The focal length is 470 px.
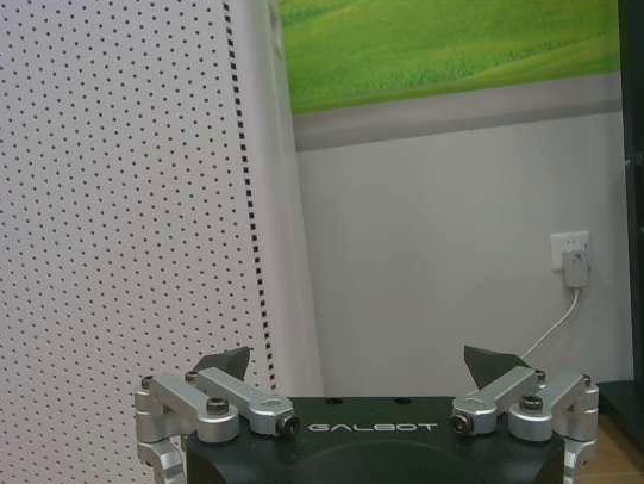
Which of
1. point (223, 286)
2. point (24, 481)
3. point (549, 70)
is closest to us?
point (223, 286)

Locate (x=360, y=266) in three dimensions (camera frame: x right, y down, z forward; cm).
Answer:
(9.1, 5.9, 111.9)

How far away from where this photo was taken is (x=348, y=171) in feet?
3.596

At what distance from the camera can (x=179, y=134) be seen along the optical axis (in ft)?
1.916

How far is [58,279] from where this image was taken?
62.2 cm

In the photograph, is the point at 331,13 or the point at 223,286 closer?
the point at 223,286

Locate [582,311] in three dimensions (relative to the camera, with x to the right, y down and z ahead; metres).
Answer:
(0.604, 0.162, 1.066)

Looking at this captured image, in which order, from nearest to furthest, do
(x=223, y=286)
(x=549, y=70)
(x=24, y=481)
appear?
(x=223, y=286), (x=24, y=481), (x=549, y=70)

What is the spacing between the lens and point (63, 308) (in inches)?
24.62

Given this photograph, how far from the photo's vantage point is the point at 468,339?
1.104 metres

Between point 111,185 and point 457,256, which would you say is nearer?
point 111,185

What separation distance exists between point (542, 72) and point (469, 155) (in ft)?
0.773

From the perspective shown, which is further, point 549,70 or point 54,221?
point 549,70

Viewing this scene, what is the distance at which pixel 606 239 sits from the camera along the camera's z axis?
1.042m

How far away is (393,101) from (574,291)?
60.1 centimetres

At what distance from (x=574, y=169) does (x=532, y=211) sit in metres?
0.128

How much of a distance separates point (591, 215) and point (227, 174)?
0.856 metres

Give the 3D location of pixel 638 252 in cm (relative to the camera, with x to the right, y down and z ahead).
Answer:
(63.1, 2.0, 91.3)

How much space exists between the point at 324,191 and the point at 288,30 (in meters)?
0.373

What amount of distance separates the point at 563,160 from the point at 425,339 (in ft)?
1.690

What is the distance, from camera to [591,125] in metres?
1.020

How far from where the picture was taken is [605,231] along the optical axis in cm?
104.1

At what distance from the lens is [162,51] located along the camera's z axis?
57.5cm
